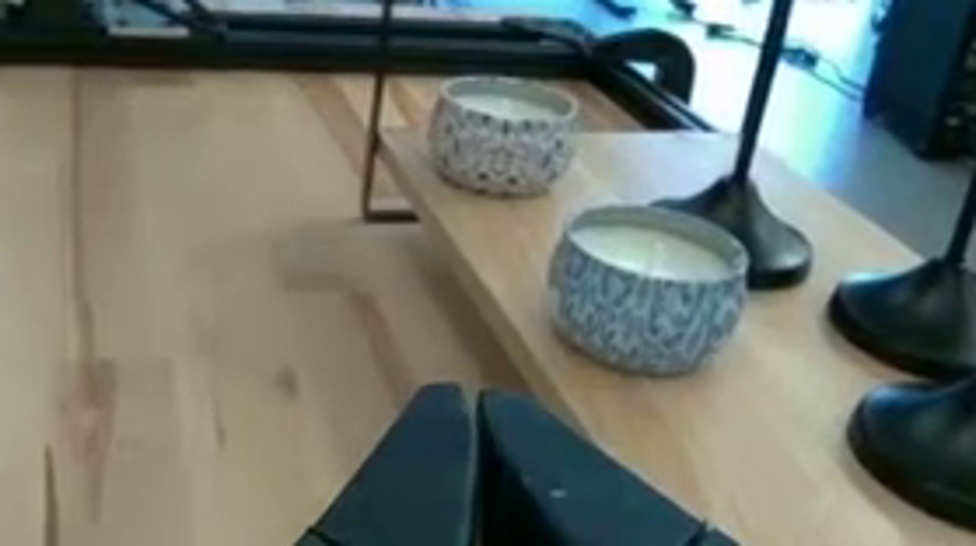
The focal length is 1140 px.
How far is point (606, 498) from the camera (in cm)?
8.0
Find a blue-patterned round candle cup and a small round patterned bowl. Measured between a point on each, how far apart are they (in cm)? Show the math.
Blue-patterned round candle cup: pixel (648, 271), depth: about 36.7 cm
Small round patterned bowl: pixel (508, 120), depth: about 46.1 cm
Difference across the image: about 6.9 cm
Depth difference = 46.1 - 36.7 = 9.4 cm
Distance = sqrt(difference across the image^2 + depth difference^2) = sqrt(6.9^2 + 9.4^2) = 11.7 cm
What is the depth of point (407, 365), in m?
0.434
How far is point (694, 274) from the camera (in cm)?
36.8
